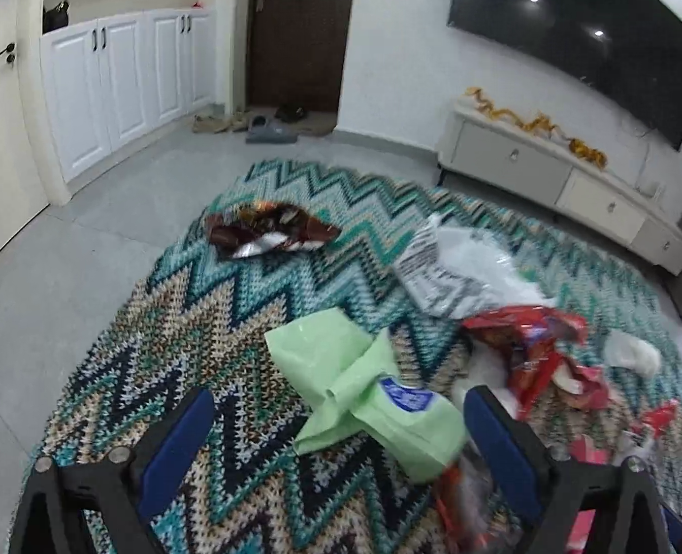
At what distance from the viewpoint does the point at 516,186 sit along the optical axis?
1.297 meters

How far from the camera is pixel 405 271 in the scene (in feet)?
0.711

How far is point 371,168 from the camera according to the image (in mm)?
1506

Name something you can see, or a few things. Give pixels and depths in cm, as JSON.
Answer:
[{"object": "striped white bag", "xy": [456, 266], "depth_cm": 21.7}, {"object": "zigzag rug", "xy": [223, 312], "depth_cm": 19.4}, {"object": "brown wrapper", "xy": [268, 231], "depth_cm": 22.5}, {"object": "light green bag", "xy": [360, 393], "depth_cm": 13.0}]

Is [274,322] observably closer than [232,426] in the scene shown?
No

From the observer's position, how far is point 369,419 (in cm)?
12.2

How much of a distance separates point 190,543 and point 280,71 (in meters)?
2.638

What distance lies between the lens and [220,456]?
129 mm

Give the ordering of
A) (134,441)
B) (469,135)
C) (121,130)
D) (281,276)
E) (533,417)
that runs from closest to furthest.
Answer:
(134,441) < (533,417) < (281,276) < (469,135) < (121,130)

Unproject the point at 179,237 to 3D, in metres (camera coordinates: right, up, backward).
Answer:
(-0.141, 0.036, -0.247)

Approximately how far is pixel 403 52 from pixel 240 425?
1723mm

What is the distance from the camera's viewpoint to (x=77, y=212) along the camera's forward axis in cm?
107.6

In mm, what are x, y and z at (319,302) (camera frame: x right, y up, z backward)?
(-14, -17, -209)

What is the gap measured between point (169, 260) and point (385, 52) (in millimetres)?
1633

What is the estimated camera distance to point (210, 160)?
1.453m

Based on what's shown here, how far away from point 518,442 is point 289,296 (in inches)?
6.67

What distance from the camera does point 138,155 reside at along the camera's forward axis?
151.3 centimetres

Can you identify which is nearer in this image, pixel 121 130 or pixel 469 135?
pixel 469 135
